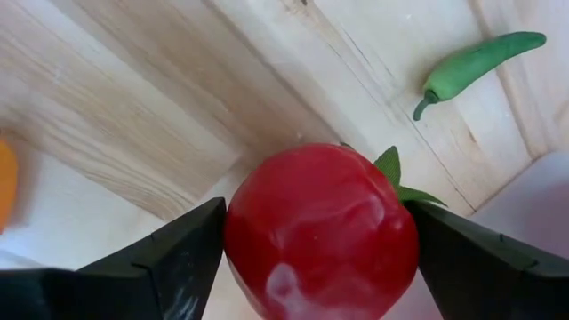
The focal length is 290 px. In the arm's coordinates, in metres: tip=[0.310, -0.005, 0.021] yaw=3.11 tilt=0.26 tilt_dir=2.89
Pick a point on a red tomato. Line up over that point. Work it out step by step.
Red tomato: pixel (323, 241)
Going straight down, the gripper lands at: (315, 210)
Gap right in the picture ≈ -0.008 m, after correcting for the viewing angle (in raw pixels, the point is right of the landing spot)
Gap up in the picture ≈ 0.010 m, after correcting for the viewing angle (in raw pixels, the point is below the landing spot)
Picture right, in the arm's axes = (cos(yaw), sin(yaw)) = (cos(3.11), sin(3.11)) = (-1.000, 0.032)
Picture up, in the arm's axes = (-sin(yaw), cos(yaw)) = (-0.032, -1.000)
Move = gap right × picture right + gap up × picture up = -0.008 × (-1.000, 0.032) + 0.010 × (-0.032, -1.000) = (0.008, -0.010) m
New position = tip + move = (0.310, -0.005) + (0.008, -0.010) = (0.318, -0.015) m
Distance to move = √(0.008² + (-0.010)²) = 0.013 m
Lined up before the move (within 0.02 m)? 0.013 < 0.02, so yes
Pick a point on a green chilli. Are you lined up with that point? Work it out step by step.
Green chilli: pixel (468, 63)
Going straight down, the gripper lands at: (315, 210)
Gap right in the picture ≈ 0.076 m
Gap up in the picture ≈ 0.049 m
Picture right, in the arm's axes = (cos(yaw), sin(yaw)) = (cos(3.11), sin(3.11)) = (-1.000, 0.032)
Picture up, in the arm's axes = (-sin(yaw), cos(yaw)) = (-0.032, -1.000)
Move = gap right × picture right + gap up × picture up = 0.076 × (-1.000, 0.032) + 0.049 × (-0.032, -1.000) = (-0.078, -0.047) m
New position = tip + move = (0.310, -0.005) + (-0.078, -0.047) = (0.232, -0.052) m
Distance to move = √((-0.078)² + (-0.047)²) = 0.091 m
Lined up (within 0.02 m)? 0.091 ≥ 0.02, so no
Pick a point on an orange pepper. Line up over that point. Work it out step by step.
Orange pepper: pixel (9, 161)
Going straight down, the gripper lands at: (315, 210)
Gap right in the picture ≈ -0.100 m
Gap up in the picture ≈ 0.023 m
Picture right, in the arm's axes = (cos(yaw), sin(yaw)) = (cos(3.11), sin(3.11)) = (-1.000, 0.032)
Picture up, in the arm's axes = (-sin(yaw), cos(yaw)) = (-0.032, -1.000)
Move = gap right × picture right + gap up × picture up = -0.100 × (-1.000, 0.032) + 0.023 × (-0.032, -1.000) = (0.099, -0.026) m
New position = tip + move = (0.310, -0.005) + (0.099, -0.026) = (0.409, -0.031) m
Distance to move = √(0.099² + (-0.026)²) = 0.102 m
Lined up before the move (within 0.02 m)? 0.102 ≥ 0.02, so no
